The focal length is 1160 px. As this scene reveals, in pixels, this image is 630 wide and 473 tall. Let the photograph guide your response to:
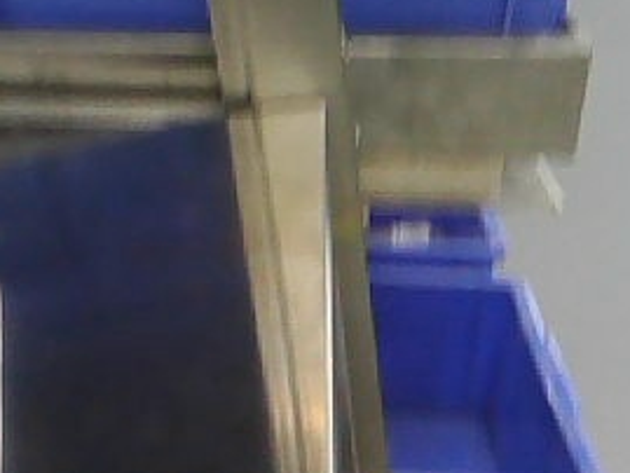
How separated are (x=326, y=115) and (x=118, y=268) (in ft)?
0.571

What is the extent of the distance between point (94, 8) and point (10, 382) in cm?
30.7

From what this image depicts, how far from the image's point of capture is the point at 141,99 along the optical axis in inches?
23.85

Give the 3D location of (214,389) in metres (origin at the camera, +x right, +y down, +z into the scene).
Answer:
(-0.032, 0.049, 0.366)

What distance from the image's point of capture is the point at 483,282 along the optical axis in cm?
121.5

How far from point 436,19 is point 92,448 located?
37.2 cm

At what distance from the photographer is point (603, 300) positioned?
1745 millimetres

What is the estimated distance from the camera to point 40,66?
616 mm

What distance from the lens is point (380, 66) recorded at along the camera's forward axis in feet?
2.091

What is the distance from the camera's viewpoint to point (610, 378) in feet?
5.184

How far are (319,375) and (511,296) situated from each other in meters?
0.859

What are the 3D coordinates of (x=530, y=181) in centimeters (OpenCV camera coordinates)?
(12.6, -3.2, 70.5)

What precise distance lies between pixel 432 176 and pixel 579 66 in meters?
0.107

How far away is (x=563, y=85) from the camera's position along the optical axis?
2.080 ft

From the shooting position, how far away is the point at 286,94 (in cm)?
57.9

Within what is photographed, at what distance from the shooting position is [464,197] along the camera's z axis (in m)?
0.704

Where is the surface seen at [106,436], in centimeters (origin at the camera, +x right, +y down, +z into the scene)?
(-6.3, 6.1, 34.8)

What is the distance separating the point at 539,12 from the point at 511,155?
0.078 meters
